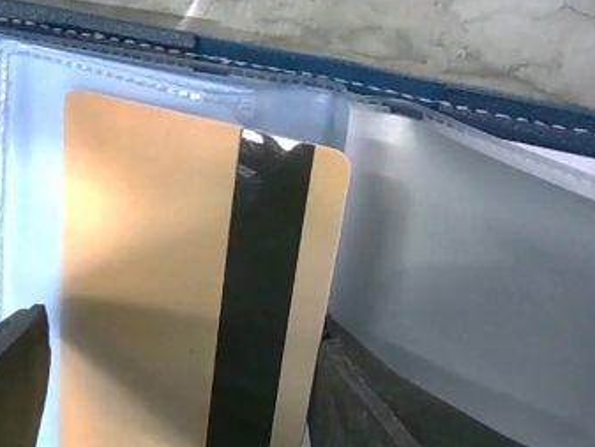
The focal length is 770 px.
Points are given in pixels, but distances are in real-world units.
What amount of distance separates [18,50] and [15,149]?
0.020 meters

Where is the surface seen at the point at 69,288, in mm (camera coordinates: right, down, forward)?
(-45, 13, 147)

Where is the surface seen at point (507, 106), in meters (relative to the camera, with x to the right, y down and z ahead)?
(0.035, -0.020, 0.135)

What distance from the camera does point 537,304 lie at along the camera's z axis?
144 mm

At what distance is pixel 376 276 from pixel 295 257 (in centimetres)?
2.5

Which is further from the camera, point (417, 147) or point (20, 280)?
point (20, 280)

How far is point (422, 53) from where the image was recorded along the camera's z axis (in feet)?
0.444

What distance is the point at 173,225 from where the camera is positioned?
5.30 inches

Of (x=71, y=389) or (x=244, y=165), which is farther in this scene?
(x=71, y=389)

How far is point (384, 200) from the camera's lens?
0.144 metres

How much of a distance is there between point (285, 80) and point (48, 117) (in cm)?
4.8

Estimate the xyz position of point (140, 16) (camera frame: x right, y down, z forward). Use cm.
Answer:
(-3.0, -3.9, 14.2)

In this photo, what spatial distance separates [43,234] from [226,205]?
1.95 inches

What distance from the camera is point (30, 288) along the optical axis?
16.2 cm

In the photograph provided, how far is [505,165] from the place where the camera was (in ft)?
0.452

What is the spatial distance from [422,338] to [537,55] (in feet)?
0.181

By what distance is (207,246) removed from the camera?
0.134 m

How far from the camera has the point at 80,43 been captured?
0.144 metres

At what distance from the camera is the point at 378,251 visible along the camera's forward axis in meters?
0.147

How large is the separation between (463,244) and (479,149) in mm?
18
